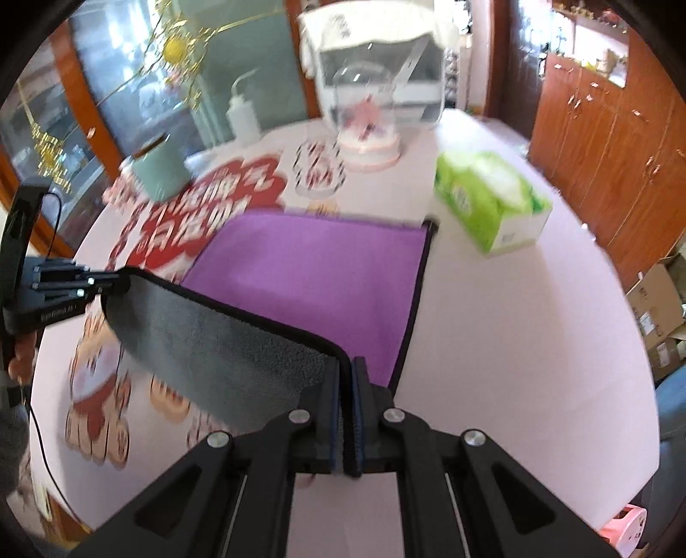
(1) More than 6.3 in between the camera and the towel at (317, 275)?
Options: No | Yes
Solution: Yes
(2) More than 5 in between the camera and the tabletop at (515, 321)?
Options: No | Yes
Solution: Yes
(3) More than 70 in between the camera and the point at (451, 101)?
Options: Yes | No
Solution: Yes
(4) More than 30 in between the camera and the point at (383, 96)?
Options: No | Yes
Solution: No
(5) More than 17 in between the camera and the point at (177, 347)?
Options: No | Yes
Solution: No
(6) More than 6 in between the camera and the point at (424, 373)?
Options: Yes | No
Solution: Yes
